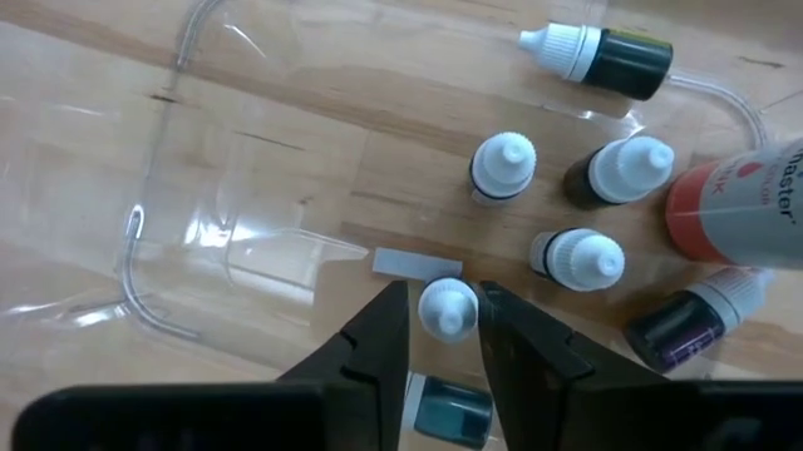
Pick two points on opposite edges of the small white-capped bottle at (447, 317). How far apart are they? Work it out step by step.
True span ≈ 1.8 cm
Endpoints: (447, 277), (447, 342)
Apparent span = 342 − 277 = 65 px
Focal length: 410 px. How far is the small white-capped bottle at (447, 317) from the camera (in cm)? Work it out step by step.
Distance = focal length × true span / apparent span = 410 × 1.8 / 65 = 11.4 cm
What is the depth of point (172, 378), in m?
0.16
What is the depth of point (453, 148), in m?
0.16
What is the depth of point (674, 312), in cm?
13.1
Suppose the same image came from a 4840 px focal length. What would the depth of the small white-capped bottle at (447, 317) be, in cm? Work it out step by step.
Distance = focal length × true span / apparent span = 4840 × 1.8 / 65 = 134.0 cm
